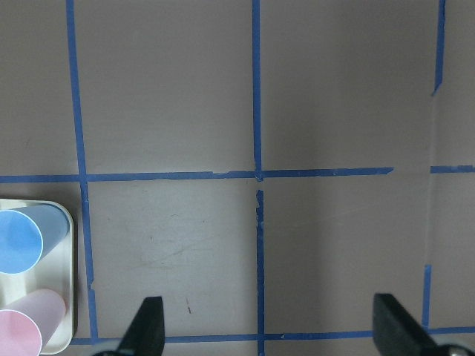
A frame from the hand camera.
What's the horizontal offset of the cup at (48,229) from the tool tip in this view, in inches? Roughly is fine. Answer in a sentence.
The side offset from the fingertips to the cup at (48,229) works out to 10 inches left.
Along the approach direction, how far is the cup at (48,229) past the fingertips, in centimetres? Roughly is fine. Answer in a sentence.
The axial distance from the jaws to the cup at (48,229) is 25 centimetres.
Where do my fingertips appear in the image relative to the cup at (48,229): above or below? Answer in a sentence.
In the image, the fingertips are below the cup at (48,229).
